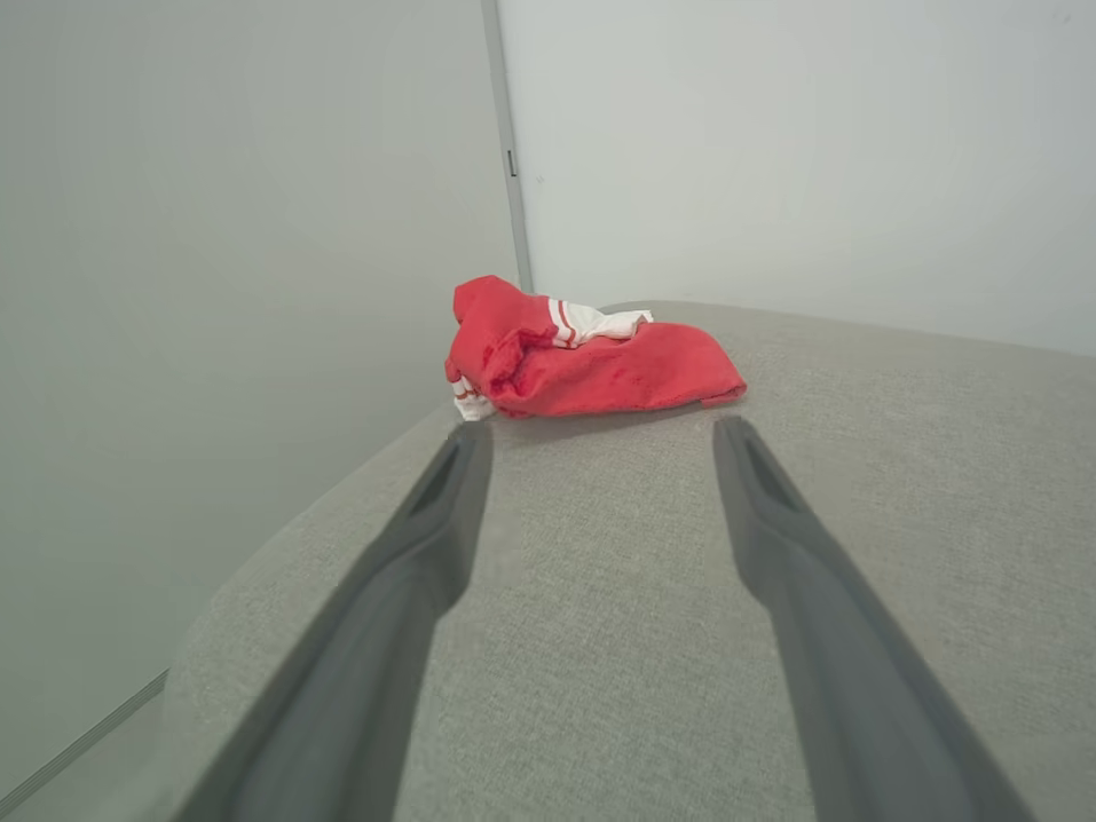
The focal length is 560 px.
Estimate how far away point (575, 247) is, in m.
0.86
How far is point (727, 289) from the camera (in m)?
0.78
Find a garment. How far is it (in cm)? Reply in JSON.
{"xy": [546, 358], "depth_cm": 36.2}
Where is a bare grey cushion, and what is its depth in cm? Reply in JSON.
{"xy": [1091, 511], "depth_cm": 27.2}
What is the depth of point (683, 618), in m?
0.24
